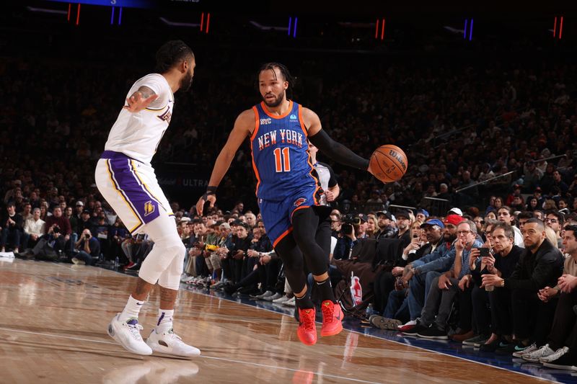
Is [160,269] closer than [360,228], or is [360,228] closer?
[160,269]

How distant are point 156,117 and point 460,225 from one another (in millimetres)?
4066

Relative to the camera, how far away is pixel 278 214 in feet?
16.5

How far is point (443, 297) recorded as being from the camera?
721 centimetres

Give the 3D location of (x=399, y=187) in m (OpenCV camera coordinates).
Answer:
(2.67, -0.10, 16.38)

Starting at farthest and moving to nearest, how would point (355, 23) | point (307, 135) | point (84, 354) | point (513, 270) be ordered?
point (355, 23) > point (513, 270) > point (307, 135) > point (84, 354)

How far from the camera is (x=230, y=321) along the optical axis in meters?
6.91

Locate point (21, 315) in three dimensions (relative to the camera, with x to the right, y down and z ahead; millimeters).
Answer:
(-2274, 1052, 5793)

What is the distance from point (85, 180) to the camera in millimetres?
21688

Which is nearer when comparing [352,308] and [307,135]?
[307,135]

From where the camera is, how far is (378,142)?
20500mm

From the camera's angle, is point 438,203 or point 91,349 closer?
point 91,349

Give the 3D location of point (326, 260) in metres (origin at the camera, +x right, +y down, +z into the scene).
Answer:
(0.28, 0.50, 4.94)

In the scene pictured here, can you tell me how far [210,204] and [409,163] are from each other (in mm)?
13828

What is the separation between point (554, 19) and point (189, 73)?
20.5 meters

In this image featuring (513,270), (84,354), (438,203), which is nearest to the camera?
(84,354)

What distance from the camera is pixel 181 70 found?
4754mm

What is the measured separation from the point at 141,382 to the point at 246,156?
63.4 feet

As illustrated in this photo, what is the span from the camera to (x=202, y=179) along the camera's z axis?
21.9m

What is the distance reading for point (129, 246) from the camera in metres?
16.1

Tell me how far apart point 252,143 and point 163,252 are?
121 cm

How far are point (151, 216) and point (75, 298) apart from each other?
3847 mm

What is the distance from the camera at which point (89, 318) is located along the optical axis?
19.7 ft
